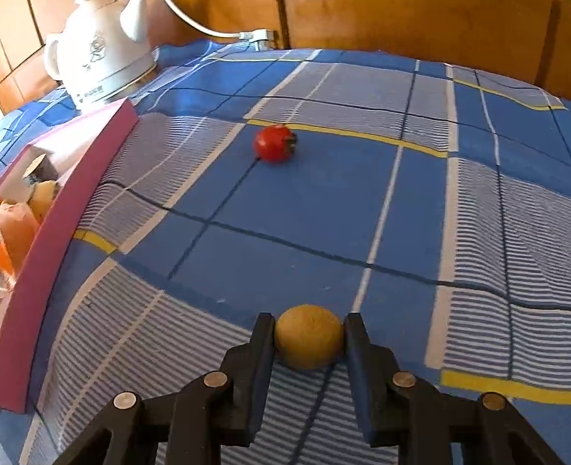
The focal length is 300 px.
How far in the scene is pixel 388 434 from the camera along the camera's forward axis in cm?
6.1

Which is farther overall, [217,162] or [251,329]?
[217,162]

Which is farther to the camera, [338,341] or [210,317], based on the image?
[210,317]

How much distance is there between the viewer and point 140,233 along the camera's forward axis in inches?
6.92

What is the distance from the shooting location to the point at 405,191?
0.571 feet

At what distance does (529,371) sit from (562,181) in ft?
0.55

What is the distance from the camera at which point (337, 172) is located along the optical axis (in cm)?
19.3

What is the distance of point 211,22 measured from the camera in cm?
41.3

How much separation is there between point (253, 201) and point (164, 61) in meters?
0.44

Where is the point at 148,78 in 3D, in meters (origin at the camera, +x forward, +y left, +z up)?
(0.386, 0.213, 0.234)

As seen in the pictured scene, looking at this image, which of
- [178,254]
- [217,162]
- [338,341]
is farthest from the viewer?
[217,162]

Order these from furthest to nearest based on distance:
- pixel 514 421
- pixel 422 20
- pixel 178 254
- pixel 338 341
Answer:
pixel 422 20
pixel 178 254
pixel 338 341
pixel 514 421

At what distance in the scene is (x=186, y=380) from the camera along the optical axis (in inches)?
4.58

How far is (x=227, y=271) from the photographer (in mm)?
153

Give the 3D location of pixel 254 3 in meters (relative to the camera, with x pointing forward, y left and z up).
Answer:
(0.368, 0.055, 0.352)

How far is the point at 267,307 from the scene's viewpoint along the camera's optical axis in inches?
5.42

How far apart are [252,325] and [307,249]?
0.05m

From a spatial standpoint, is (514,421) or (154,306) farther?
(154,306)

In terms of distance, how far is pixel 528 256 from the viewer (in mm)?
130

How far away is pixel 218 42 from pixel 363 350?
0.53m

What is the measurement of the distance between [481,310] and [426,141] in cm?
13.8

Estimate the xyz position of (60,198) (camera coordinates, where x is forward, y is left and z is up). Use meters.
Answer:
(0.169, 0.159, 0.024)

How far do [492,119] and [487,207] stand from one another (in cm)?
12.9
